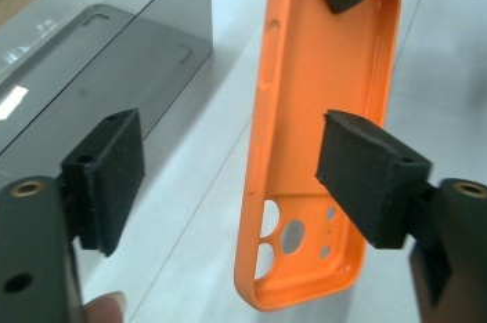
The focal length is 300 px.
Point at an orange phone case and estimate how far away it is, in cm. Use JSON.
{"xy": [327, 60], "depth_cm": 13.8}
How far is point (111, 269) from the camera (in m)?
0.201
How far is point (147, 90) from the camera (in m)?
0.216
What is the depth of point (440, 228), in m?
0.062
